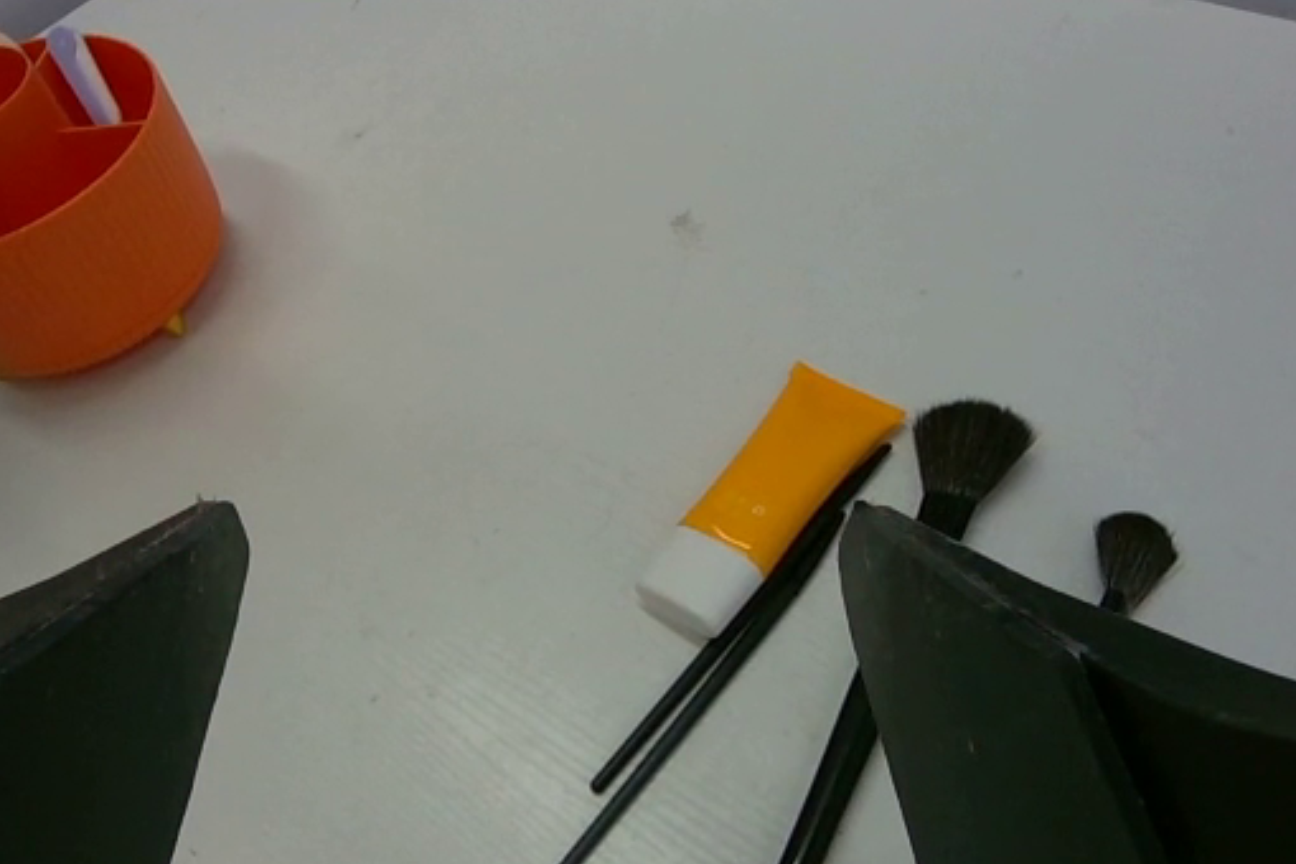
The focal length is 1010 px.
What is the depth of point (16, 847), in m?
0.087
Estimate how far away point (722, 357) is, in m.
0.405
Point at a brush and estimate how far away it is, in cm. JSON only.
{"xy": [1134, 542], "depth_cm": 32.2}
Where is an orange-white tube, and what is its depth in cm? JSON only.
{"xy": [824, 425], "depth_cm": 36.6}
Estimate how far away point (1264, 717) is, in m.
0.067
